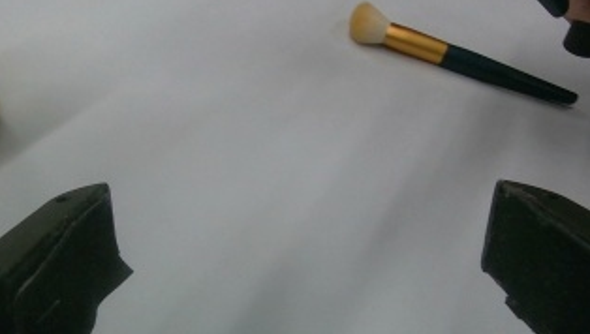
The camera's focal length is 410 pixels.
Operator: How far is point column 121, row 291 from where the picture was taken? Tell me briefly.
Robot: Depth: 17.6 cm.
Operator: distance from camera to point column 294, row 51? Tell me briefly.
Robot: About 31.2 cm.
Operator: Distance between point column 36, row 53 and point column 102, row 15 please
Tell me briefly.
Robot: 6.2 cm
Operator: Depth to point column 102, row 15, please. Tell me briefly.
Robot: It's about 30.5 cm away.
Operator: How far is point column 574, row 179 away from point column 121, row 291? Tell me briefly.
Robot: I'd say 27.3 cm.
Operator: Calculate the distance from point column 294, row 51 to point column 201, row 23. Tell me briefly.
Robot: 7.7 cm or so.
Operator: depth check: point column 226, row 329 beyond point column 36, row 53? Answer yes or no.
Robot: No.
